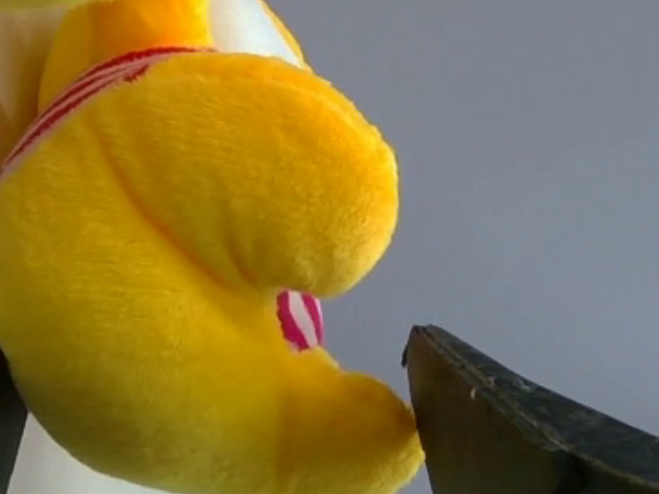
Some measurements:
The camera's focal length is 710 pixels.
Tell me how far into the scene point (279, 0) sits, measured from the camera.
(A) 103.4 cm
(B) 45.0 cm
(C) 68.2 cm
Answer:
(B)
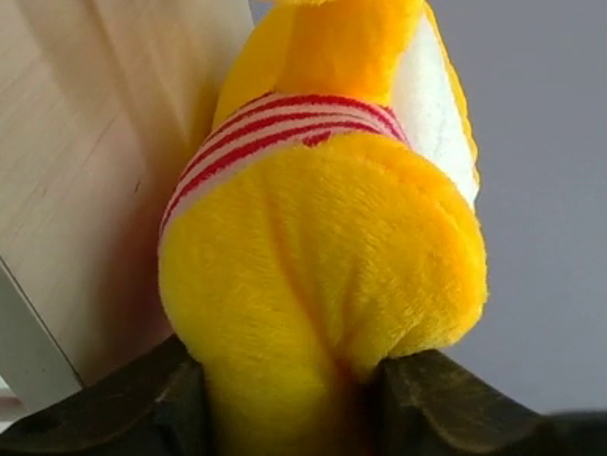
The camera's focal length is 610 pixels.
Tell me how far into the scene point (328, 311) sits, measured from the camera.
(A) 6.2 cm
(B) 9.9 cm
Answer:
(B)
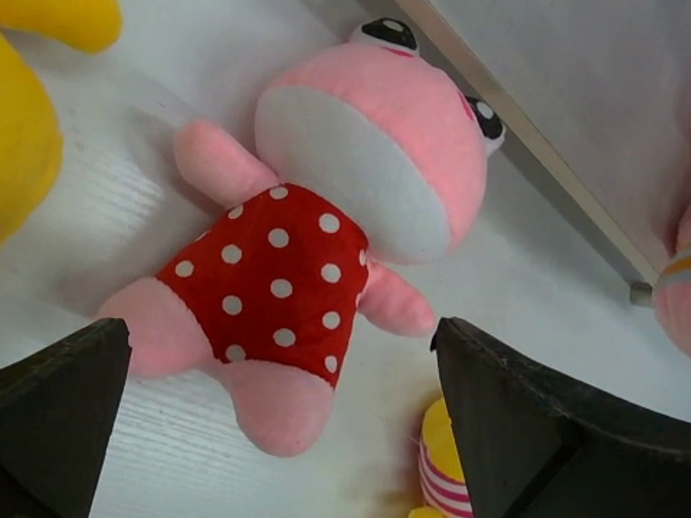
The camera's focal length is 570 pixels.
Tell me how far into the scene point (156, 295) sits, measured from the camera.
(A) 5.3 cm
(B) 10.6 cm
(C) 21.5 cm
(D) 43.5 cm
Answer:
(C)
